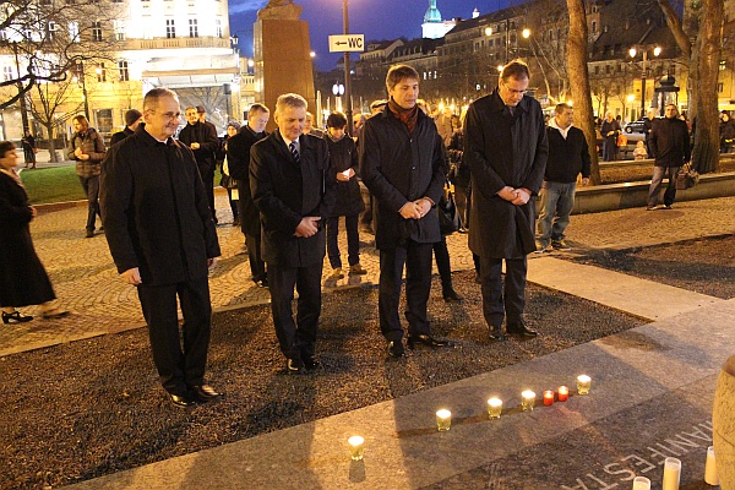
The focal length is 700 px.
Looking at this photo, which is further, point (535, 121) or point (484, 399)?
point (535, 121)

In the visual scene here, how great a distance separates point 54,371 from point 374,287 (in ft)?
11.5

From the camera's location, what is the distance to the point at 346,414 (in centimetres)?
454

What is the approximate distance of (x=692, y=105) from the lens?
79.4 feet

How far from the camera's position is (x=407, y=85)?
5.28 meters

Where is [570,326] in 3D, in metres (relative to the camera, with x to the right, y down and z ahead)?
(1.80, 0.72, 6.24)

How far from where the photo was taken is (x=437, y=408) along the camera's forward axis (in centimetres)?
457

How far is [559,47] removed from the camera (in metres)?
49.6

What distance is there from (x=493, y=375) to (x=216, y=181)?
18578mm

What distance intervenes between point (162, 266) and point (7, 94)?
65113 millimetres

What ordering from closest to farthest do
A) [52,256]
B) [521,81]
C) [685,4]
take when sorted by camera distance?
[521,81] < [52,256] < [685,4]

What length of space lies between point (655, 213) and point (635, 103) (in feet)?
214

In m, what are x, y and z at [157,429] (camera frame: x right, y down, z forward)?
(-1.33, 1.17, 4.45)

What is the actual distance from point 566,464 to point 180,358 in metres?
2.62

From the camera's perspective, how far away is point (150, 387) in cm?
516

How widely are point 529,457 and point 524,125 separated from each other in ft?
9.34

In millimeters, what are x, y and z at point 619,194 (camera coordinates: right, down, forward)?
(4619, -933, 12906)

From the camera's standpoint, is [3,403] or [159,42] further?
[159,42]

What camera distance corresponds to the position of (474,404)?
461cm

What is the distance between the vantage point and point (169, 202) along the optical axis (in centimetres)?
457

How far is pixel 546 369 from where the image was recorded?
5.19 meters

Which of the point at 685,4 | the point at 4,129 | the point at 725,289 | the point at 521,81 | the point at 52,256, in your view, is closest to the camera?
the point at 521,81

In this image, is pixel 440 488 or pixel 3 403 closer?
pixel 440 488
